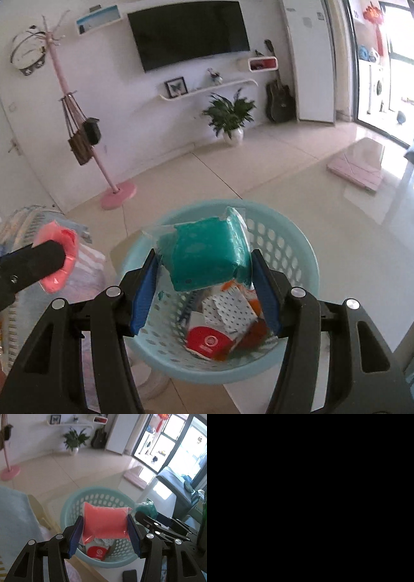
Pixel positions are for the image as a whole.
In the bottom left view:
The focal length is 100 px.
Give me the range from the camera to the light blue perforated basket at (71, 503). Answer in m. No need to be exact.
0.25 metres
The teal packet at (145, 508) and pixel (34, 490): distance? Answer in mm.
1183 millimetres
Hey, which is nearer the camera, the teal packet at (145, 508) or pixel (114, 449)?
the teal packet at (145, 508)
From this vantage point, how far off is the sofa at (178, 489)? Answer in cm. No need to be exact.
102 centimetres
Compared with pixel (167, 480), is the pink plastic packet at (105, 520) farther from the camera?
no
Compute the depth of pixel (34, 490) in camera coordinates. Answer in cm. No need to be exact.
95 centimetres
